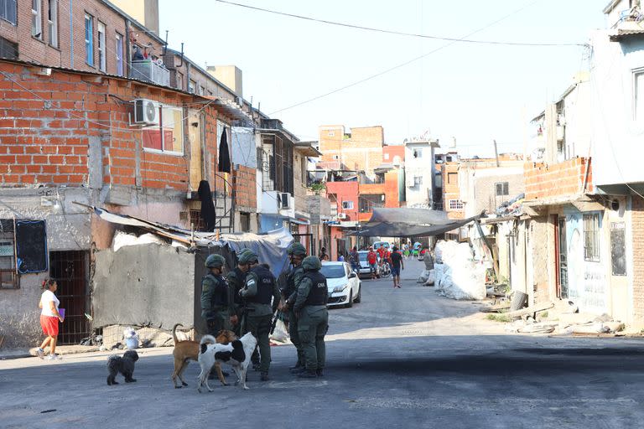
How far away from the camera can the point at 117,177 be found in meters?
18.8

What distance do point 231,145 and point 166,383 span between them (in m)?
14.5

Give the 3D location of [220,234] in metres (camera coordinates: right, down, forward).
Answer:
(-2.41, 0.47, 19.28)

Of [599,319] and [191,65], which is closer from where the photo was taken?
[599,319]

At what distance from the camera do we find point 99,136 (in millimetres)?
18531

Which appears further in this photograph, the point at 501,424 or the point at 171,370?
the point at 171,370

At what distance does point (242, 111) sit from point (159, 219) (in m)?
5.52

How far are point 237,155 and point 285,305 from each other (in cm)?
1481

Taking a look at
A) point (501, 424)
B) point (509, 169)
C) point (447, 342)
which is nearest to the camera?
point (501, 424)

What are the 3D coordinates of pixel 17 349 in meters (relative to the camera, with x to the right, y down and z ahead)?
(-6.41, 2.85, 17.17)

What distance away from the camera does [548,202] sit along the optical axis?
74.7 feet

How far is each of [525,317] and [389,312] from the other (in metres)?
4.50

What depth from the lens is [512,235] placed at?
32.0 metres

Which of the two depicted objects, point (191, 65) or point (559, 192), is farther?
point (191, 65)

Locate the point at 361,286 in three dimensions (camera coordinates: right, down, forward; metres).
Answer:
(2.00, 3.60, 41.03)

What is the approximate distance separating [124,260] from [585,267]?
12.2 metres

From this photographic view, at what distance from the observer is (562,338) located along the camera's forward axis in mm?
18438

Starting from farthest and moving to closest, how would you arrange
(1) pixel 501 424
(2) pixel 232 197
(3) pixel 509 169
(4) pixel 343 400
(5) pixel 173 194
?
(3) pixel 509 169, (2) pixel 232 197, (5) pixel 173 194, (4) pixel 343 400, (1) pixel 501 424

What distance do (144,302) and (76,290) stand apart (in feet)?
5.57

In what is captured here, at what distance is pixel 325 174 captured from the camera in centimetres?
7388

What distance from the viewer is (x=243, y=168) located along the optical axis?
89.2 ft

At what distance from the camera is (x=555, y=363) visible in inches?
507

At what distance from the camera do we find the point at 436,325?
21984 millimetres
